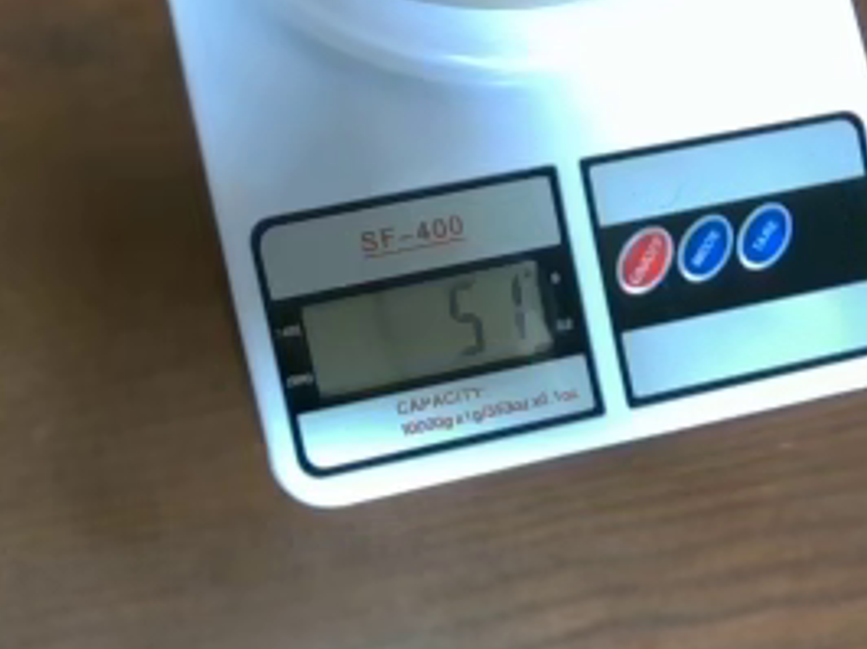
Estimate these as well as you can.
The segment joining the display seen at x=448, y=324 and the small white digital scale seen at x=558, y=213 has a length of 3.4cm.
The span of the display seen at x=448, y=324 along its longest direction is 5.0cm.
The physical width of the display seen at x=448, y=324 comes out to 1.9cm.
